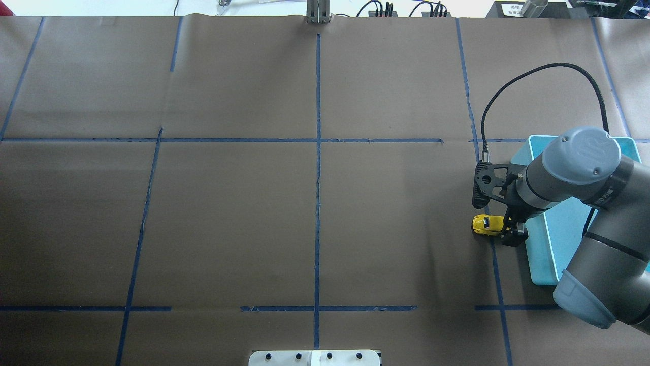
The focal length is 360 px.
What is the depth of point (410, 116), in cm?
92.8
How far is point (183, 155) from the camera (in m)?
0.881
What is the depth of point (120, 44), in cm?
99.7
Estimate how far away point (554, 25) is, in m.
1.032
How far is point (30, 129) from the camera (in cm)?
89.4
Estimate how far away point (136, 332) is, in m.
0.735
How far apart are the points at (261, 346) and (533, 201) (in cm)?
57.8
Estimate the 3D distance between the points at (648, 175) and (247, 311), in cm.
71.1
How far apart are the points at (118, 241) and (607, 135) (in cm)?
91.8
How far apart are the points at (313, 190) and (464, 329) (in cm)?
44.3
